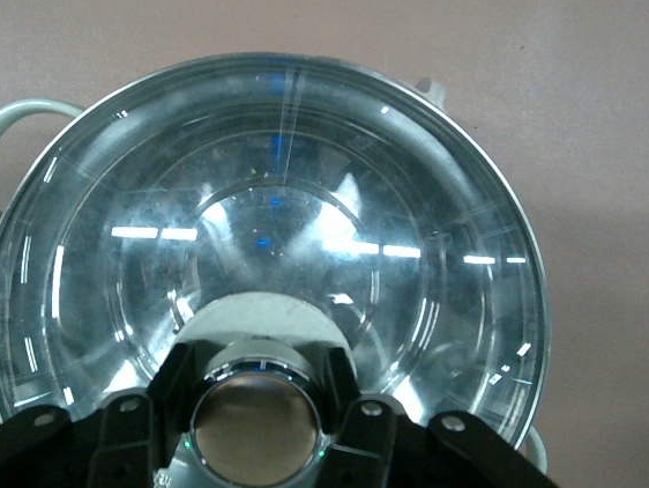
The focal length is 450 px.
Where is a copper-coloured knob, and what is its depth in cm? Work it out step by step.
Location: (258, 429)
Edge pixels: (213, 469), (299, 390)
Size in pixels = sqrt((299 - 213)^2 + (469 - 390)^2) = 117 px
True size: about 3.7 cm
Depth = focal length * true size / size in pixels = 450 * 3.7 / 117 = 14.2 cm
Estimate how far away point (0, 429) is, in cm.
10.3
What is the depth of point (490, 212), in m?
0.202
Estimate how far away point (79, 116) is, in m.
0.176
